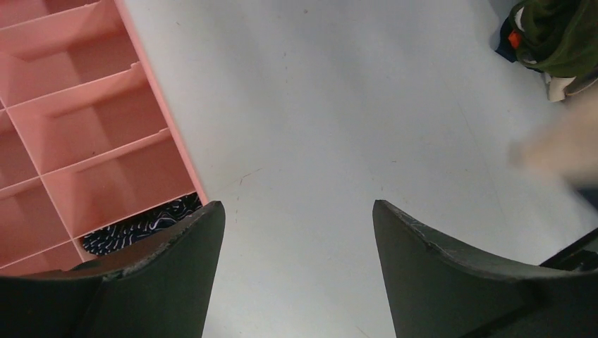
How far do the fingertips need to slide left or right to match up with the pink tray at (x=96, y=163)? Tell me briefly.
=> That's 20.9 cm left.
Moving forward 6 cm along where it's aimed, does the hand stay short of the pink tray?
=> Yes.
